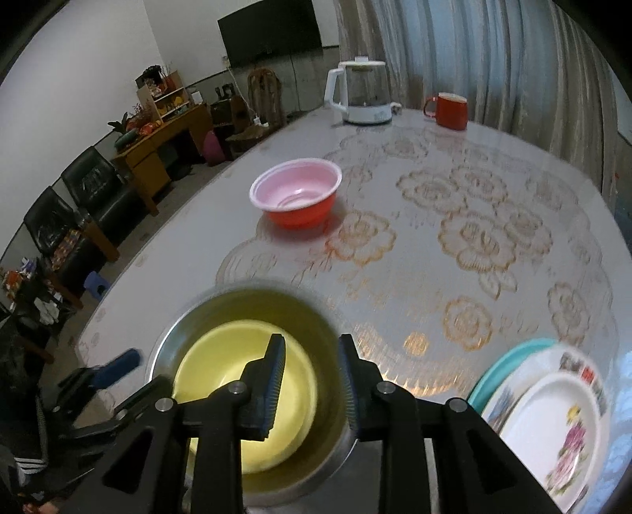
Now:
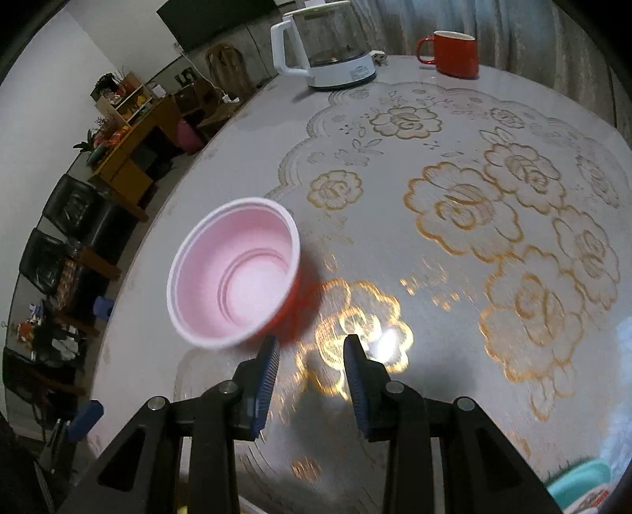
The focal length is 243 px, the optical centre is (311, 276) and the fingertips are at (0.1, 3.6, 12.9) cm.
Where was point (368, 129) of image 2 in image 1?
[380, 150]
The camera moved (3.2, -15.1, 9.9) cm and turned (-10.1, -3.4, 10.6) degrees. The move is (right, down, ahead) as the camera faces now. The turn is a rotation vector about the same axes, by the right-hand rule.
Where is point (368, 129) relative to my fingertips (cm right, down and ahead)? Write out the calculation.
In image 1: (380, 150)
Lens distortion: too large to triangulate
Depth ≈ 25.6 cm
Right of the camera ≈ 7.0 cm
Down from the camera ≈ -18.2 cm
Offset = (right, down, depth) - fingertips = (7.0, -18.2, 25.6) - (0.1, 3.6, 12.9) = (6.9, -21.8, 12.7) cm
Between the fingers? no
